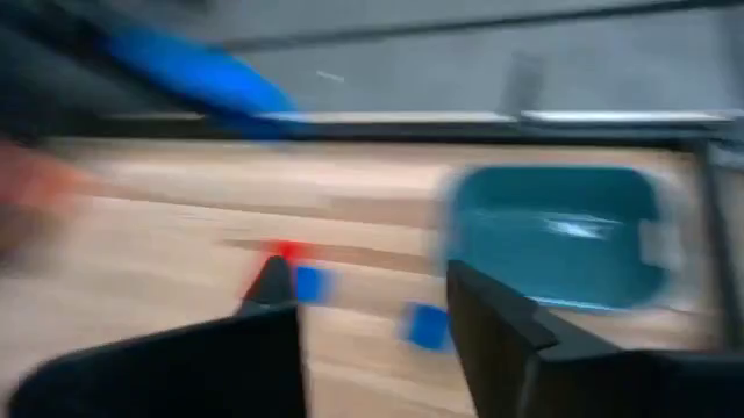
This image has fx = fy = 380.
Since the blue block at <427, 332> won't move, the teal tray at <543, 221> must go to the left in the image to meet it.
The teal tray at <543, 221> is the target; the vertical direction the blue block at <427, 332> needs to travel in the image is up.
